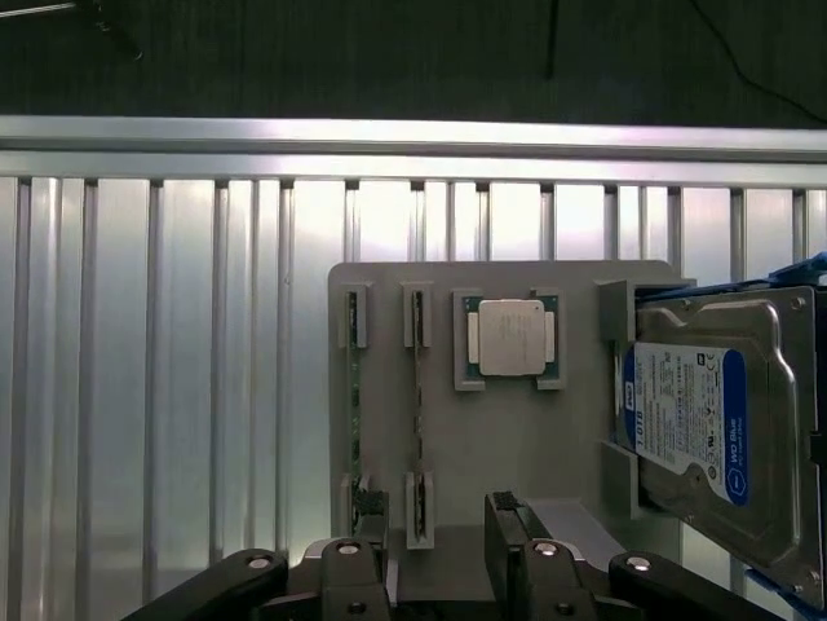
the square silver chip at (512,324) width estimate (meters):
0.038
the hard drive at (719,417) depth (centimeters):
20.0
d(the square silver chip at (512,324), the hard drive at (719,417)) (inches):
4.5
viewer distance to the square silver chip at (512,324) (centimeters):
28.8
